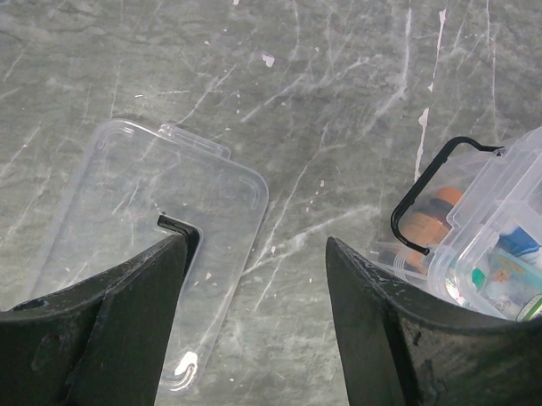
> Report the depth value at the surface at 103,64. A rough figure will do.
~325 millimeters
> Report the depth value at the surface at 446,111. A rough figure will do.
~381 millimeters
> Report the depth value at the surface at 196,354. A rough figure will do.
~327 millimeters
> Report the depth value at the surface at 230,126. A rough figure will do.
~342 millimeters
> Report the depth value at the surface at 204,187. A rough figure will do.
~335 millimeters
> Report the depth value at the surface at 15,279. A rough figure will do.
~304 millimeters
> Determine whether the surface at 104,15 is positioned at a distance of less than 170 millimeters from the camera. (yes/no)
No
